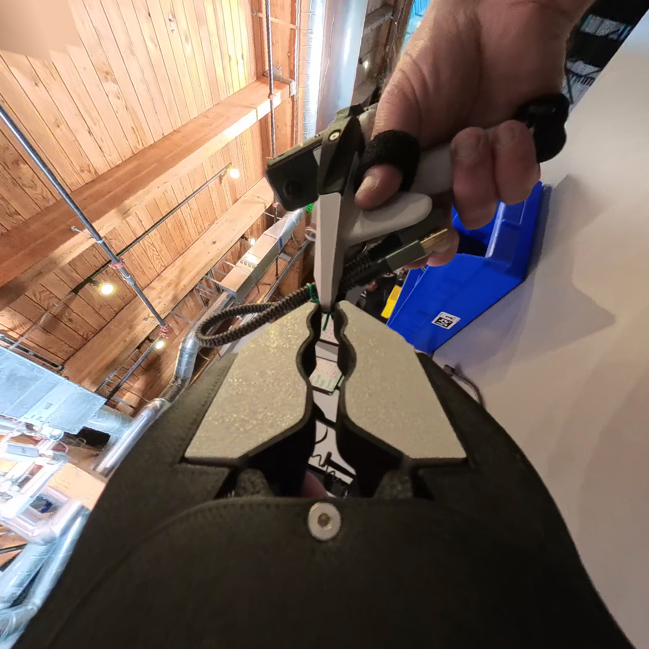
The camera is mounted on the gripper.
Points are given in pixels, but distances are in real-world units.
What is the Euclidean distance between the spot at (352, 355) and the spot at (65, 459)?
307 cm
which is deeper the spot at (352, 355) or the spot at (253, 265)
The spot at (253, 265)
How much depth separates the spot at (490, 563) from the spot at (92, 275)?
260 cm
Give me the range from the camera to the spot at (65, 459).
217 cm
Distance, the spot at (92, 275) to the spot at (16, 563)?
257 cm
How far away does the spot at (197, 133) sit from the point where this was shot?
286 cm
